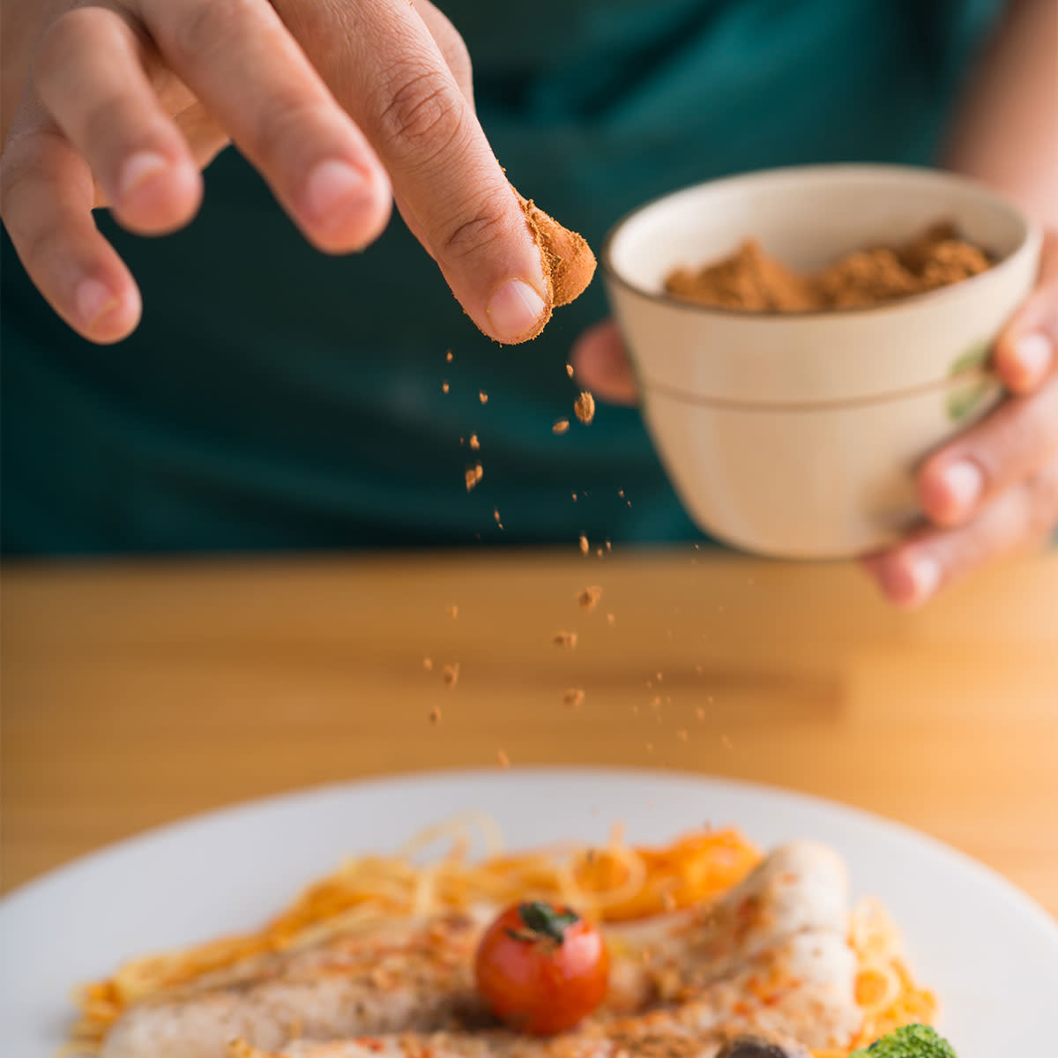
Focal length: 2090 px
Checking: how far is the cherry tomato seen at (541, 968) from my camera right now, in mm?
approximately 410 mm
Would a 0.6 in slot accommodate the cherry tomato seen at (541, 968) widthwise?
no
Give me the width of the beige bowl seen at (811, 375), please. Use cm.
approximately 9 cm
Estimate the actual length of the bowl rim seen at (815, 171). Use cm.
approximately 9 cm
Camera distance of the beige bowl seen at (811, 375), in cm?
approximately 42 cm
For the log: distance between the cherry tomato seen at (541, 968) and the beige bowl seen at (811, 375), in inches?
approximately 5 in
